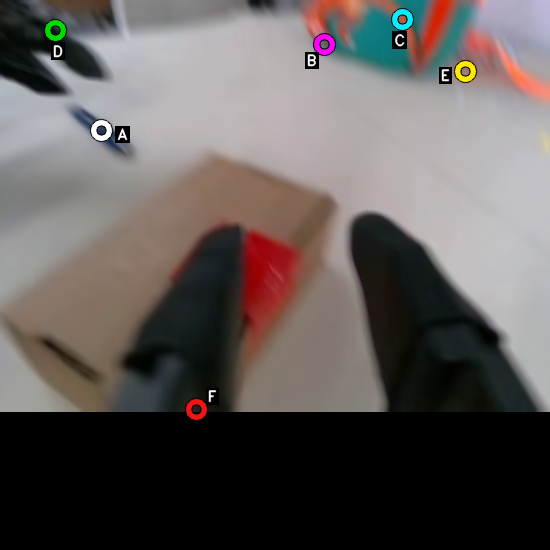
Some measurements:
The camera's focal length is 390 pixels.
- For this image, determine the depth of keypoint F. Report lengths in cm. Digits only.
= 6.3
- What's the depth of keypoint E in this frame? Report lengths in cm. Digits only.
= 51.6
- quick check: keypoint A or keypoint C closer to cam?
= keypoint A
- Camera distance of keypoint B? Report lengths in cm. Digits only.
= 58.1
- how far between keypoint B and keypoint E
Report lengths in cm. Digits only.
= 20.4
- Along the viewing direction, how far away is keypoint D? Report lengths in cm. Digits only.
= 31.1
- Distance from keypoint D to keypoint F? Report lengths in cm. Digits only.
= 34.4
